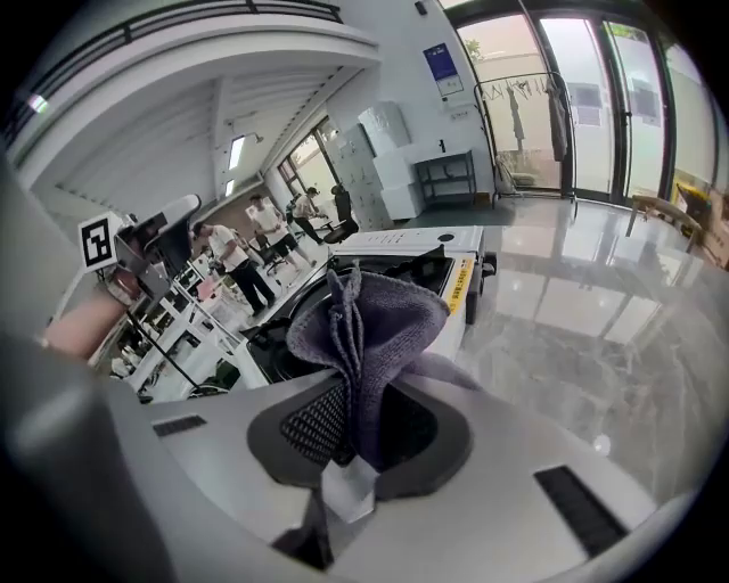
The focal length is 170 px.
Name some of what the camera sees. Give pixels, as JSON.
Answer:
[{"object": "stove", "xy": [387, 268]}, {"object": "bunched cloth", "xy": [362, 336]}]

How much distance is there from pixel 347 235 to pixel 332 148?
4.914ft

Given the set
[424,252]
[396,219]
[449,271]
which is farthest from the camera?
[396,219]

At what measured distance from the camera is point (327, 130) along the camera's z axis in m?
2.809

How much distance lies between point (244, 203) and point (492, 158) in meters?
6.485

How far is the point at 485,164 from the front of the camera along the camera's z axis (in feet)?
5.201

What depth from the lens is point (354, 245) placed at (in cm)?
29.7

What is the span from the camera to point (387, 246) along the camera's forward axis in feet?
0.831

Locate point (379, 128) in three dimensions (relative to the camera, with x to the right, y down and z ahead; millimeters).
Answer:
(187, -2018, 1753)

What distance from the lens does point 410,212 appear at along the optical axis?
231.7cm

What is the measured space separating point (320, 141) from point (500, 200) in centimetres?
368.8

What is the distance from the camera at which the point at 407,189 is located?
2079 millimetres

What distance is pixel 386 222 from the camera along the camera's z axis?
2.826 meters

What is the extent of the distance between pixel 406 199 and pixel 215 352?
2.689m

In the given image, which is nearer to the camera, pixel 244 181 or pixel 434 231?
pixel 434 231

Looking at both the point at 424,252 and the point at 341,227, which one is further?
the point at 341,227

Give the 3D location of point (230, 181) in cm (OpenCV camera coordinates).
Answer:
(-332.6, -256.6, 323.3)

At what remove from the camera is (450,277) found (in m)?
0.157
